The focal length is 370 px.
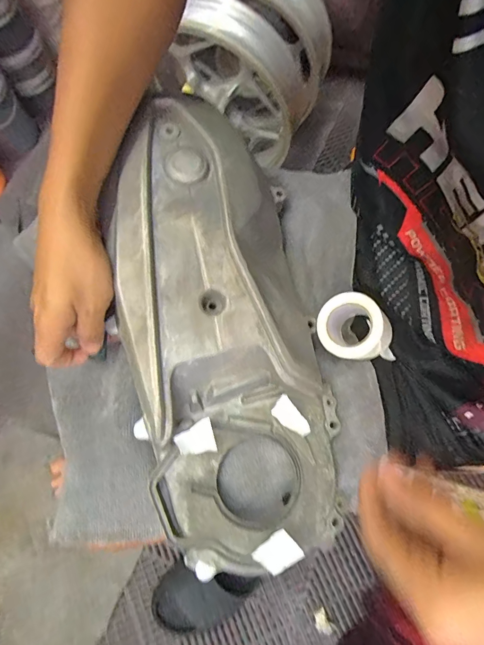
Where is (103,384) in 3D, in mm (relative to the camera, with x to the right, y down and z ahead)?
(-137, 61, 363)

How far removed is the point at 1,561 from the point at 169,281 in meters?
0.83

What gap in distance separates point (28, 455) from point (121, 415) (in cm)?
64.9

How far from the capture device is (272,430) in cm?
31.8

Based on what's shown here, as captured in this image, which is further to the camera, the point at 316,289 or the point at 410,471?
the point at 316,289

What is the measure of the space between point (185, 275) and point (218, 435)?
0.14 meters

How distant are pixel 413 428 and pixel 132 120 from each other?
370 millimetres

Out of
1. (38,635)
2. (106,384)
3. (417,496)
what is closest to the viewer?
(417,496)

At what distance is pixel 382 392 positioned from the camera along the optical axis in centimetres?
34.5

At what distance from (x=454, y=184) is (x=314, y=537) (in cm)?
29.0

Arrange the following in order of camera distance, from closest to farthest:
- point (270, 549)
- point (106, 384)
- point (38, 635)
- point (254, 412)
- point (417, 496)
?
1. point (417, 496)
2. point (270, 549)
3. point (254, 412)
4. point (106, 384)
5. point (38, 635)

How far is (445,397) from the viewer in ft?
1.15

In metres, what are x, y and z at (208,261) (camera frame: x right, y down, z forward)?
(-0.027, -0.049, 0.298)

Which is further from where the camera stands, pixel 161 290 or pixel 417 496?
pixel 161 290

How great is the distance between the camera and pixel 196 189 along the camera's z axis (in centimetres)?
30.4

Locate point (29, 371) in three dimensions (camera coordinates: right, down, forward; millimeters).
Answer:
(-489, 113, 845)

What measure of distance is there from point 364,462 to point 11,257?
1.07 metres

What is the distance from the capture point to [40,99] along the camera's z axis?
1.07 meters

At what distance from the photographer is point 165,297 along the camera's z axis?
0.29 metres

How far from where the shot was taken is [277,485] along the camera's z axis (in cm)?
32.2

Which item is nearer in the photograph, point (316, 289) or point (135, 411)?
point (135, 411)

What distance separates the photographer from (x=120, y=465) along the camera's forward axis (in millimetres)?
311

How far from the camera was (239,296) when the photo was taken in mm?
300
